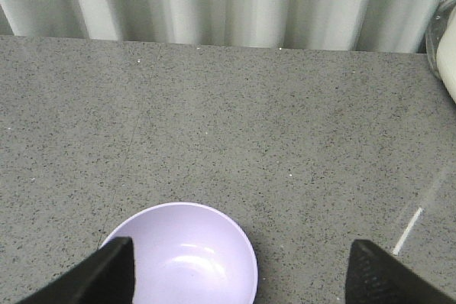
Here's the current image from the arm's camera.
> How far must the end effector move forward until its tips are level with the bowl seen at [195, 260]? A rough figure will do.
About 20cm.
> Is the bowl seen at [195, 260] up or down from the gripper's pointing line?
Down.
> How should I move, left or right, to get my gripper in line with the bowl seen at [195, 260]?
Left.
